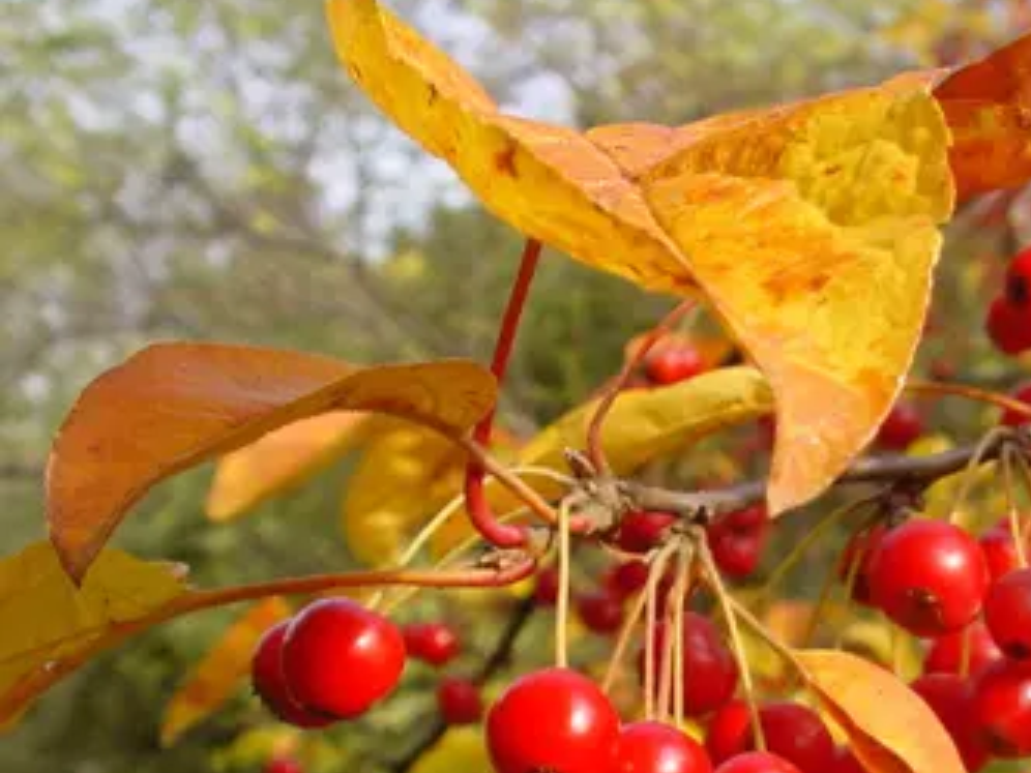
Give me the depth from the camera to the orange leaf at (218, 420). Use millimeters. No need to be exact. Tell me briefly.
Around 207 millimetres.
